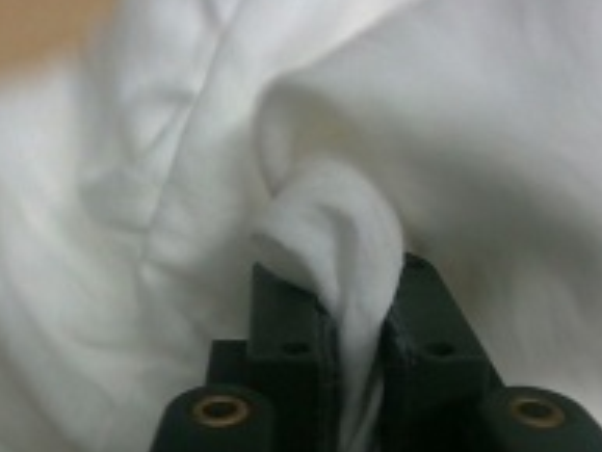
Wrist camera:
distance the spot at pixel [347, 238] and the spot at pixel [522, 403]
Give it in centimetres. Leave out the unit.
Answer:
3.4
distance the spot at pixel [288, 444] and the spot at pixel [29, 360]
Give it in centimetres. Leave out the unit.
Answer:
6.5
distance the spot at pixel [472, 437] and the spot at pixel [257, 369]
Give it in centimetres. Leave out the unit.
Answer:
2.5
